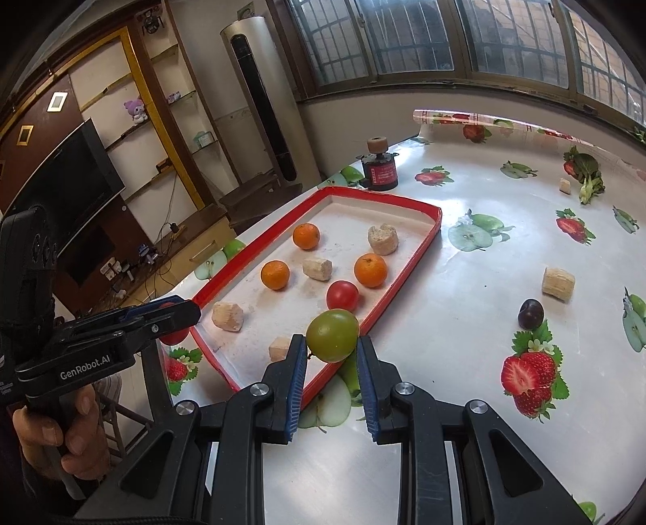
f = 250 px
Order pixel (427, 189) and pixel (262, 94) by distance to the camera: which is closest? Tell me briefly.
Pixel (427, 189), I think.

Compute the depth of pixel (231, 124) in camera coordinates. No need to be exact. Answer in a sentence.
It's roughly 173 centimetres from the lens.

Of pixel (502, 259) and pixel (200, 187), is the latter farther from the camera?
Yep

